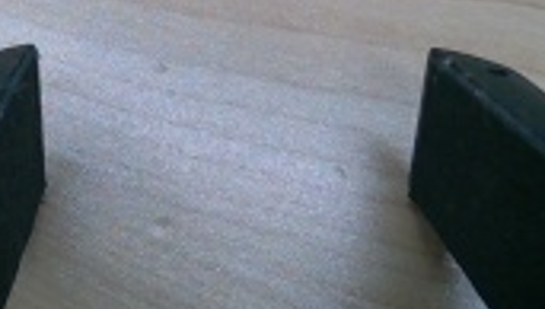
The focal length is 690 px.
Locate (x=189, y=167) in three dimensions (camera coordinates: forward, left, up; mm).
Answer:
(109, 13, -2)

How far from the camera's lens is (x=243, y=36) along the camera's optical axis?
120 millimetres

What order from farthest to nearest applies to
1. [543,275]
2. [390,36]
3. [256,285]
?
[390,36] → [256,285] → [543,275]

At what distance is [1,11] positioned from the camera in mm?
115

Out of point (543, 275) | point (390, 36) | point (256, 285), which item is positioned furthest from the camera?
point (390, 36)

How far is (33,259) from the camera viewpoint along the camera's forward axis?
100 mm

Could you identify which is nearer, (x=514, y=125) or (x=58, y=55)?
(x=514, y=125)

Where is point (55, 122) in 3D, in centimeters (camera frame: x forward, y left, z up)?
(10.9, 3.5, 0.5)

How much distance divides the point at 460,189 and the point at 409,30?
4.3 cm

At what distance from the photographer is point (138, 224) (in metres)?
0.104

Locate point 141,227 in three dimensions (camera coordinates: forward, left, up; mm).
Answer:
(104, 20, -11)

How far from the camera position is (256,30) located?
0.120 metres

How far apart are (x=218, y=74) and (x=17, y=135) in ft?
0.141

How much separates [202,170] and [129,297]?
0.073 feet

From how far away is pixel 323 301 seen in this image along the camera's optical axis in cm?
10.4

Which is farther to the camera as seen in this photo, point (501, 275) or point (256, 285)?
point (256, 285)

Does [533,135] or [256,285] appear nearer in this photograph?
[533,135]

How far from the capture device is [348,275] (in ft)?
0.348

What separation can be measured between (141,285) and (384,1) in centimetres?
6.6

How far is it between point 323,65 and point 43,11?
1.96 inches

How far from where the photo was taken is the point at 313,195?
110 mm

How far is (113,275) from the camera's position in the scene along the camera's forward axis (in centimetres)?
10.1
